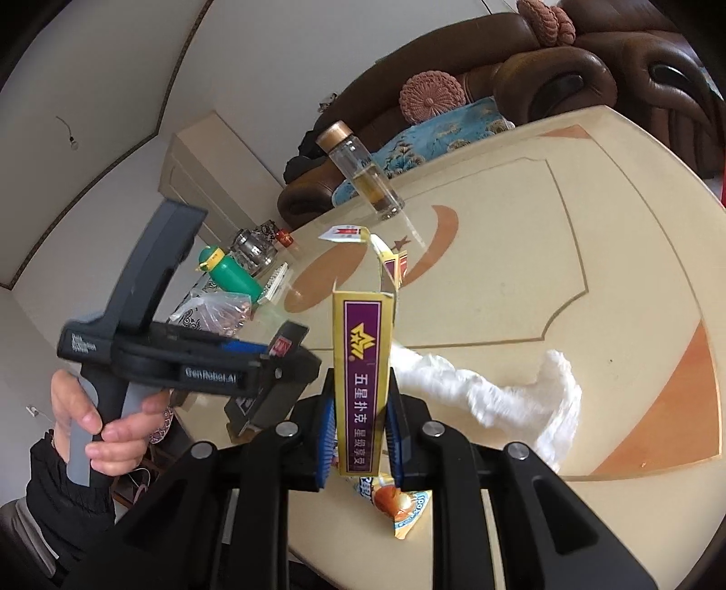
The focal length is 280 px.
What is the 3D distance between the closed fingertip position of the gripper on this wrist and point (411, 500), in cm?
8.6

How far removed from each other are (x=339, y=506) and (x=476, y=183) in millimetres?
475

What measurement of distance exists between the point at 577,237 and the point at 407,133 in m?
1.251

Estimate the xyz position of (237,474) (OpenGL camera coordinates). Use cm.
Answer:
(-3.5, -4.8, -6.3)

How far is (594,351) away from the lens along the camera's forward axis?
13.8cm

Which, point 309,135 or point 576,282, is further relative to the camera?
point 309,135

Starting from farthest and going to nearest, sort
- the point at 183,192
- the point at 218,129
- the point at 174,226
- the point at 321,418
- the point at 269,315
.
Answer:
the point at 183,192, the point at 218,129, the point at 269,315, the point at 174,226, the point at 321,418

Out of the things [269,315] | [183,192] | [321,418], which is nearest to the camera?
[321,418]

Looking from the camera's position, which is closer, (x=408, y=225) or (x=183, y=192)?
(x=408, y=225)

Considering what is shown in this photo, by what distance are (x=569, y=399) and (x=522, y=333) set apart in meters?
0.089

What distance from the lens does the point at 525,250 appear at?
0.793 feet

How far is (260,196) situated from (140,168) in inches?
83.58

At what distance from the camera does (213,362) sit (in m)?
0.125

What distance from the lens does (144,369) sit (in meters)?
0.105

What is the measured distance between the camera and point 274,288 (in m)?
0.658

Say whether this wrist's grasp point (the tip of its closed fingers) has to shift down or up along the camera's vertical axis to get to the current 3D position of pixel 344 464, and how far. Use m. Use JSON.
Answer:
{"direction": "down", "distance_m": 0.035}

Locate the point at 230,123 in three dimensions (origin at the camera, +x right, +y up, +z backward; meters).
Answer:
(-1.361, 1.921, -2.239)

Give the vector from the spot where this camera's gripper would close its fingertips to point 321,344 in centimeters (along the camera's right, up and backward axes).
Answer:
(-5.2, -1.4, -23.5)

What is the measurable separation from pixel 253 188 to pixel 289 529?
288.7 centimetres

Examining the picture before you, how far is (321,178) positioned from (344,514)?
5.164 feet

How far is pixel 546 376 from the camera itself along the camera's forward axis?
121 mm

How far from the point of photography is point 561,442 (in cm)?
9.9

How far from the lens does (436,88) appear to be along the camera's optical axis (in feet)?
3.494

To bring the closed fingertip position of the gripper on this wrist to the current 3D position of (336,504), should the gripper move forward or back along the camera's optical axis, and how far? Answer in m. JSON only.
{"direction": "forward", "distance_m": 0.054}

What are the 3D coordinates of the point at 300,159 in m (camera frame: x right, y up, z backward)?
(-0.363, 0.895, -1.508)

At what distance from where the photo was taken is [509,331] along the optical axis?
0.199 meters

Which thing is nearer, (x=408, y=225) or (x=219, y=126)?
(x=408, y=225)
